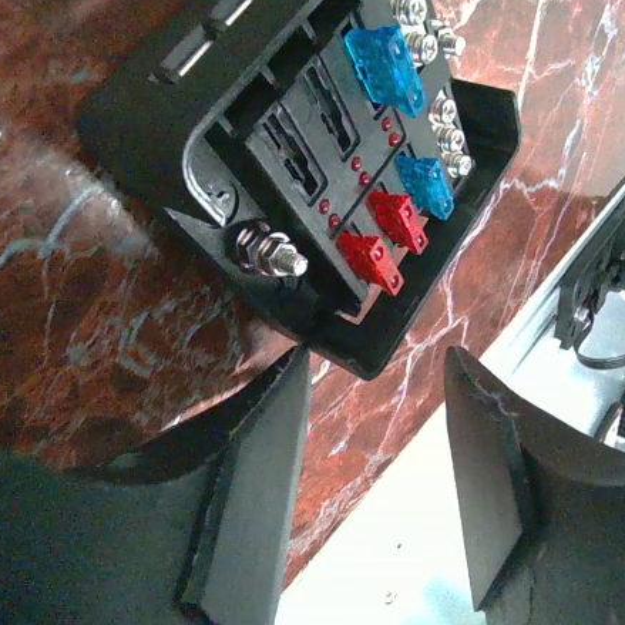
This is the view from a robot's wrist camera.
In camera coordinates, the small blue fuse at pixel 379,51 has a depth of 106 mm.
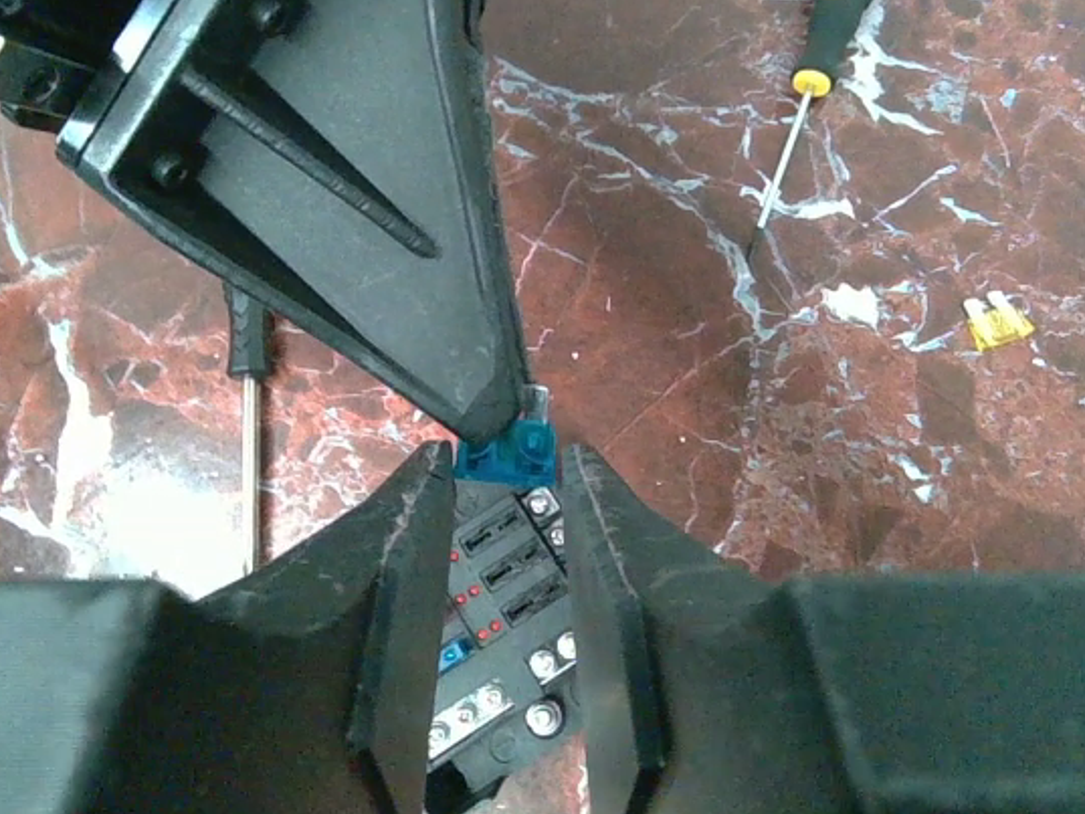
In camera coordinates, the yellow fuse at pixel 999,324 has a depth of 278 mm.
